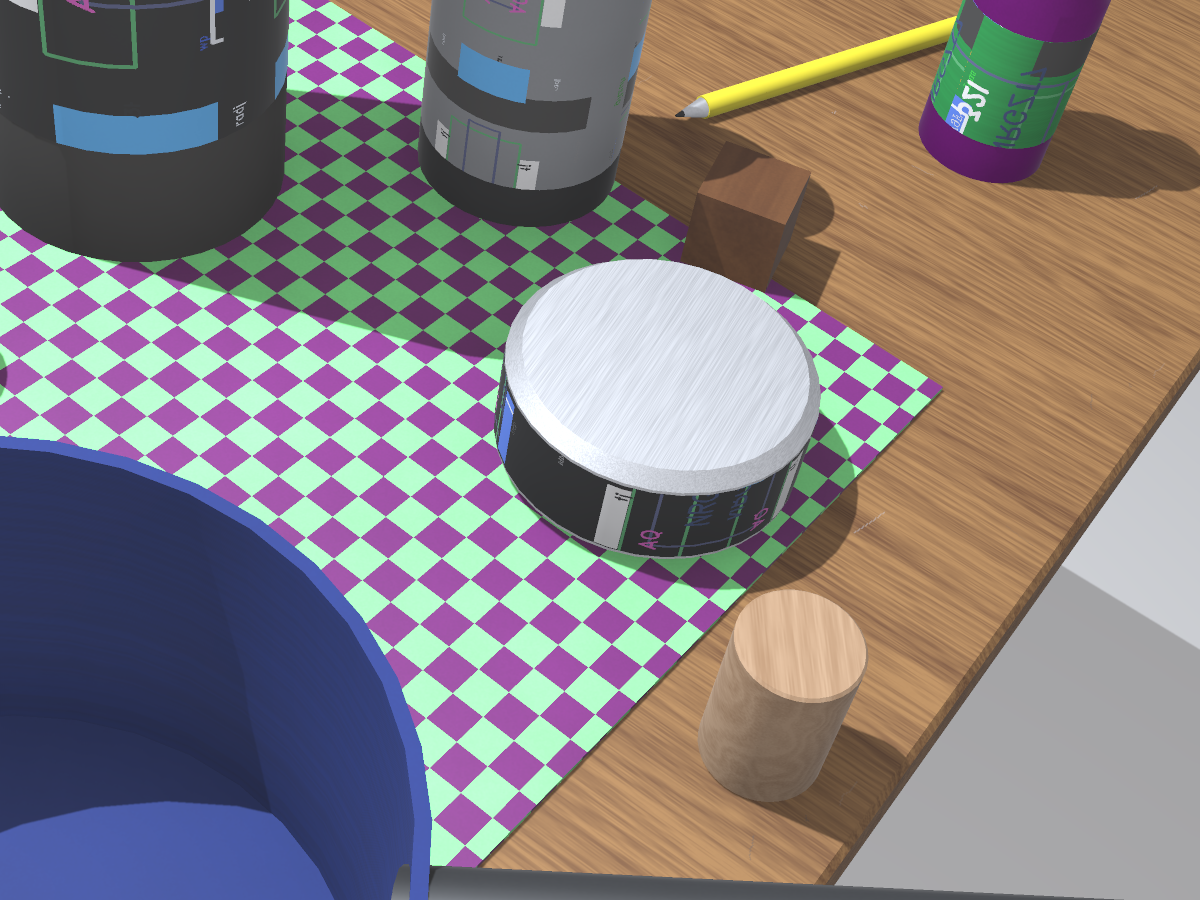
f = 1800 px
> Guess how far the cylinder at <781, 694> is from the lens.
40.0 cm
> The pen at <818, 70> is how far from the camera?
62.1 cm
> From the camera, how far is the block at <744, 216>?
53.2 cm
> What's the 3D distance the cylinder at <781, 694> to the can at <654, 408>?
9.4 cm
